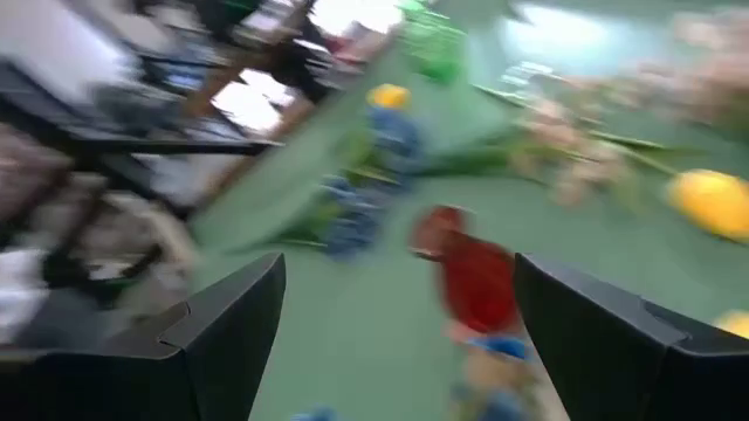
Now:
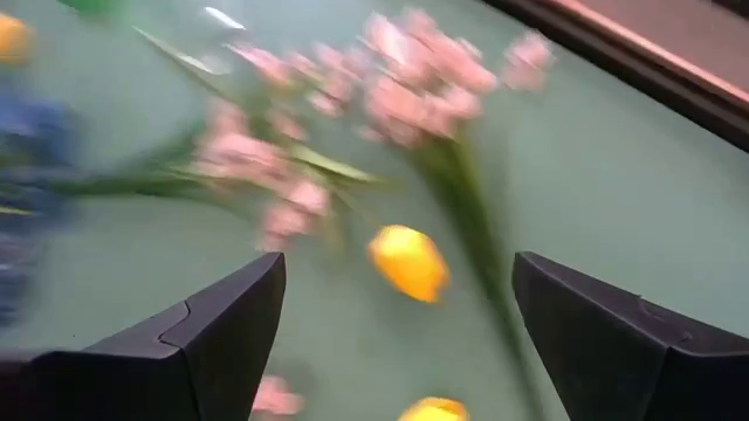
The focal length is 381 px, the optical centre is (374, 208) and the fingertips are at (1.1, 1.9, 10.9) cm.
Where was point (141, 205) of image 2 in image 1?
[456, 178]
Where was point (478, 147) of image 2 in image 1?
out of view
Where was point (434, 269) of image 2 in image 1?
out of view
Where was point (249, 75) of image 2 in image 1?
[553, 94]
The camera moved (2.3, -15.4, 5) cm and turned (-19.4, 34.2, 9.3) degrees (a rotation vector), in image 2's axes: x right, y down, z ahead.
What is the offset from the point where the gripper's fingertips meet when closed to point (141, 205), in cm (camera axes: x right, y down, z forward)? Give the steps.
Same point in image 1: (456, 178)
Lens distortion: small
With the camera's turn undone = (456, 178) rotated by (19.4, -34.2, -9.3) degrees = (195, 34)
Shift in y = 34 − 205 = -171 px
Pixels from centre = 34 − 208 = -174 px
Depth = (focal length × move down − pixels from centre × move ahead) ÷ shift = (381 × (-15.4) − (-174) × 5) ÷ (-171) = (-5867.4 − (-870)) ÷ (-171) = -4997.4 ÷ (-171) = 29.2 cm
Right of the camera ≈ -18.1 cm
Down from the camera ≈ -0.3 cm
Offset = (right, down, depth) − fingertips = (-18.1, -0.3, 29.2) − (1.1, 1.9, 10.9) = (-19.2, -2.2, 18.3) cm
Between the fingers? no
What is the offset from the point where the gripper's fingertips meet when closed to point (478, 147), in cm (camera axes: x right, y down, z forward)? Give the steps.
Same point in image 1: out of view, so can't triangulate
Depth by eye ≈ 27.2 cm
Right of the camera = (x − centre x) × depth ÷ focal length = (478 − 374) × 27.2 ÷ 381 = 7.4 cm
Down from the camera = (y − centre y) × depth ÷ focal length = (147 − 208) × 27.2 ÷ 381 = -4.4 cm
Offset = (right, down, depth) − fingertips = (7.4, -4.4, 27.2) − (1.1, 1.9, 10.9) = (6.3, -6.3, 16.3) cm
Between the fingers? no
